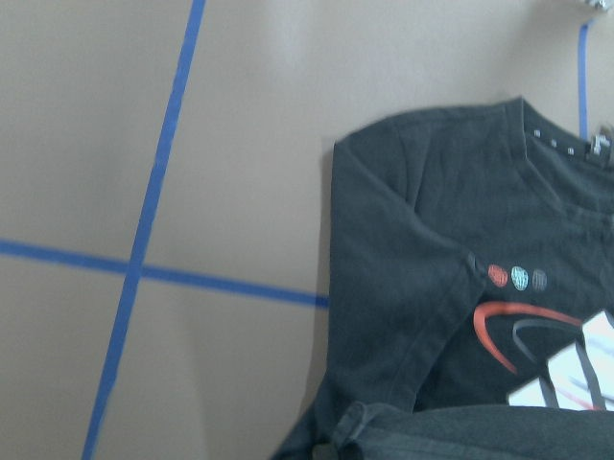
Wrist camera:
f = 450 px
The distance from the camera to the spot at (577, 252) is 42.6 cm.
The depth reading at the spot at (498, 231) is 40.5 cm.
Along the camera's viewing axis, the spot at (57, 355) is 29.7 cm out.
